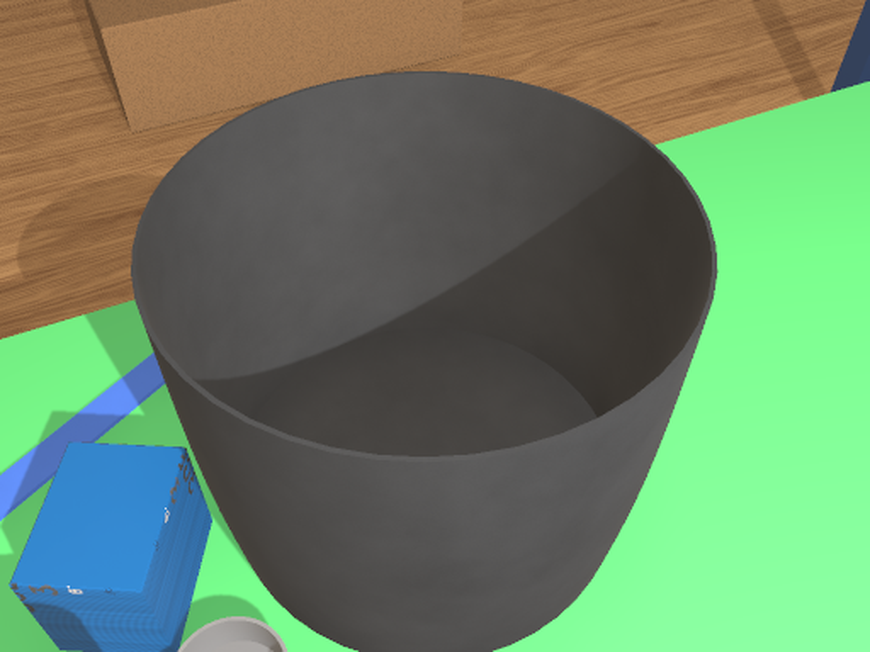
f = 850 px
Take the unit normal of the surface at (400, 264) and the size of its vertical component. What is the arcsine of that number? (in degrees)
4
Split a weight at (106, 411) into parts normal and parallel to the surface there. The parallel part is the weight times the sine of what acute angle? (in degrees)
0
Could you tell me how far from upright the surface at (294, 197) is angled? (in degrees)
1
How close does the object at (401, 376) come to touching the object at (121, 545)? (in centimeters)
0.6
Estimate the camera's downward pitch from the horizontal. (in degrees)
47
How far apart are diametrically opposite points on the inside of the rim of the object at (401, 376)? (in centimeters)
23.7
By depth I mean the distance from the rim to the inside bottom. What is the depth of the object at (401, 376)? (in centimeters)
18.5
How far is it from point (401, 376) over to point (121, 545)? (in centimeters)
20.8
